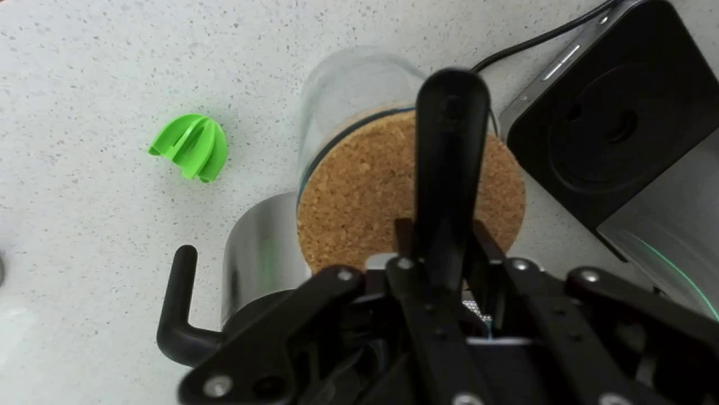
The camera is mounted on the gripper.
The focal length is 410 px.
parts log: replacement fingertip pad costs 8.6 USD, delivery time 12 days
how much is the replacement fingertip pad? The replacement fingertip pad costs 8.6 USD.
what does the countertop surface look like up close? It's a pale, off-white surface with small dark speckles.
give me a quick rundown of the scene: A black gripper at the bottom is seen over a pale countertop, with a black upright handle between its fingers. Around it are a clear glass container with a round cork top, a metal vessel with a black handle, and a small bright green ridged piece. At the right there's a black boxy device with a cable nearby and part of a transparent container.
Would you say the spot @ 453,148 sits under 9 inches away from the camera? yes
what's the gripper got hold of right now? A black handle-like utensil
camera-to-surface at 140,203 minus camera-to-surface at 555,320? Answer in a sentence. Subtracting the depth of the surface at 555,320 from that of the surface at 140,203 gives 12.4 inches.
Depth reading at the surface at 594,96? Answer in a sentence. Measured from the camera, the surface at 594,96 is 14.9 inches away.
